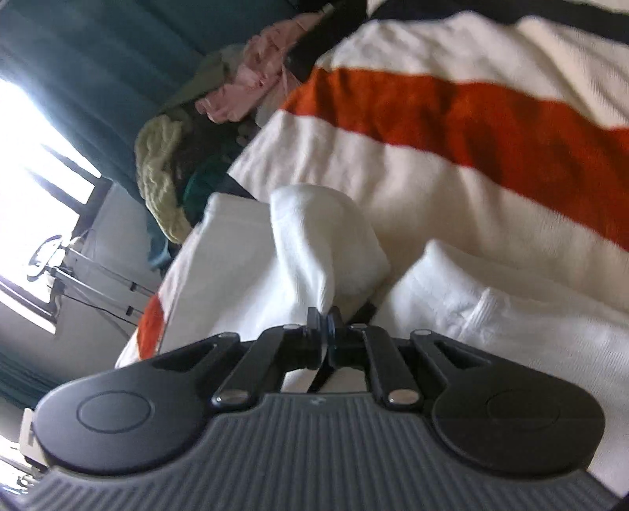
At what distance from the camera does the spot at (440, 160) appear, in inches? 8 inches.
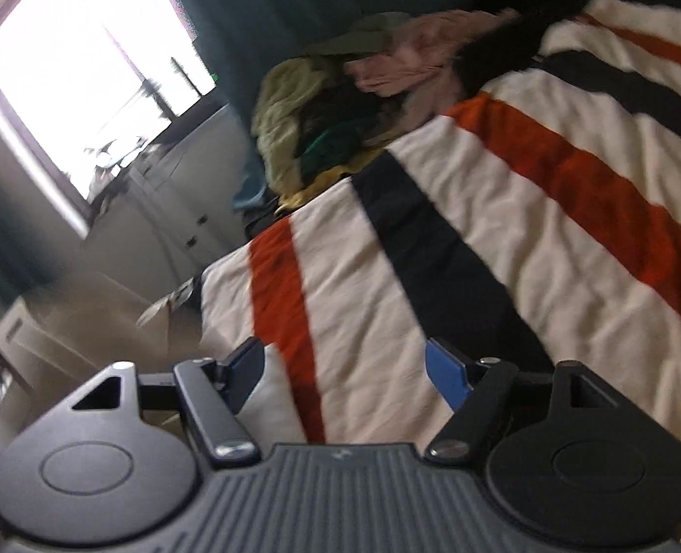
At what distance from the camera does the spot at (404, 362) appear, in inches? 13 inches.
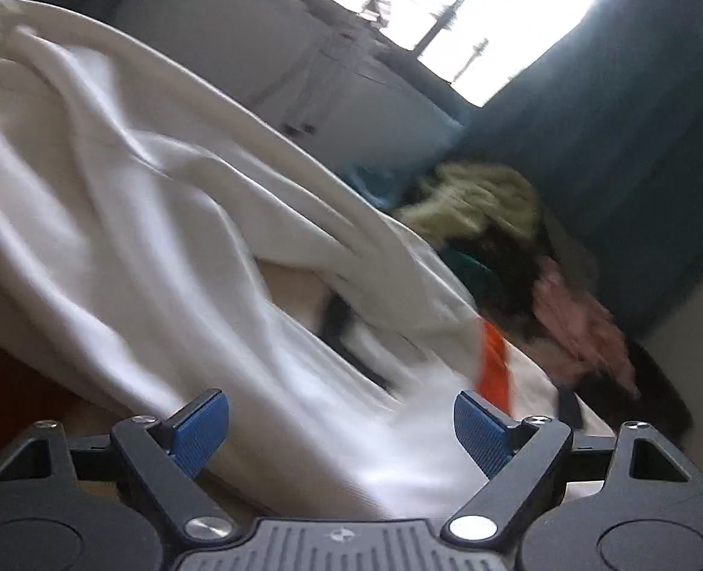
At what distance from the camera does the spot at (682, 363) appear, in inches? 67 inches.
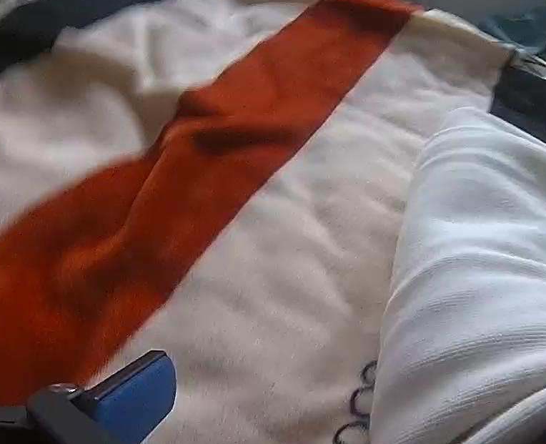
At what distance from the camera does the spot at (101, 358) appear, in inches? 8 inches.
